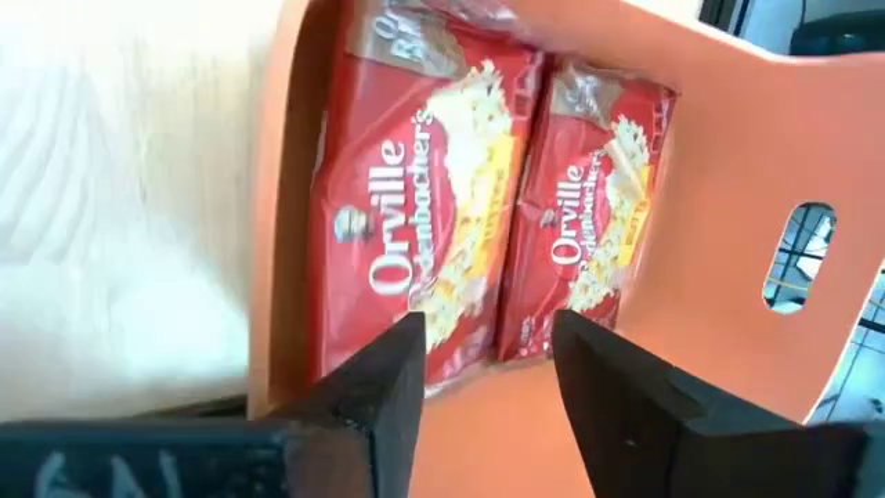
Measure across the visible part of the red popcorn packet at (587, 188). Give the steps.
Actual size ≈ 14.7 cm
Edge pixels: (548, 349), (616, 72)
Apparent size = √((616 - 548)² + (349 - 72)²) = 285 px
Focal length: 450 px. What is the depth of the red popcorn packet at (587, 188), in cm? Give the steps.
Distance from the camera = focal length · actual size / apparent size = 450 · 14.7 / 285 = 23.2 cm
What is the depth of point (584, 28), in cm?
16.6
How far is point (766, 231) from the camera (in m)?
0.24
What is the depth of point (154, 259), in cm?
15.8
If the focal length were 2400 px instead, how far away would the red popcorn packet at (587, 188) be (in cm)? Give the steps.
Distance from the camera = focal length · actual size / apparent size = 2400 · 14.7 / 285 = 123.8 cm
